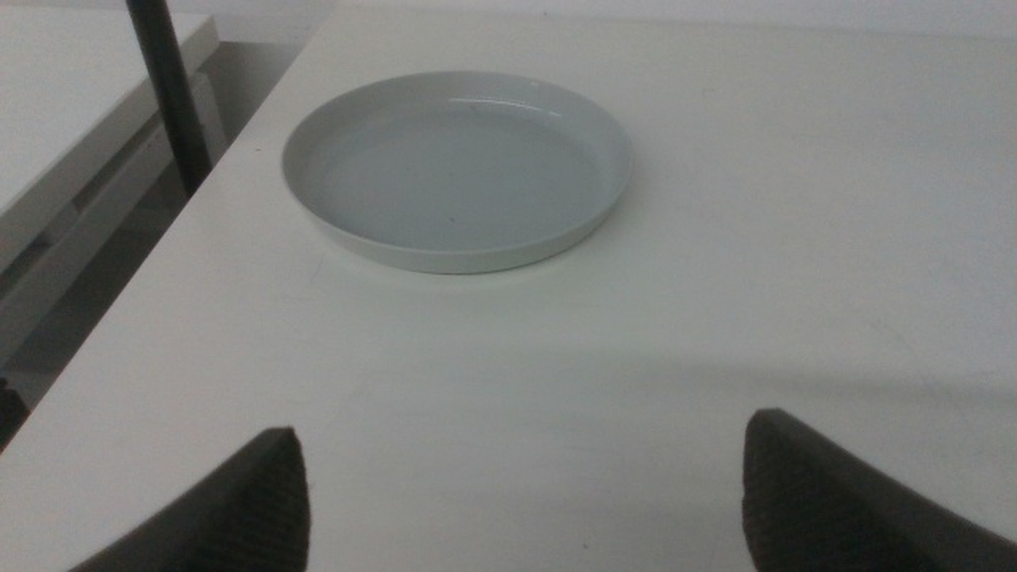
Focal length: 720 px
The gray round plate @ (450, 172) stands 1.8 cm high.
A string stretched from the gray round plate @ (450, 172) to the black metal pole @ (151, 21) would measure 16.7 cm.
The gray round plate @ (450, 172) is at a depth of 39.8 cm.
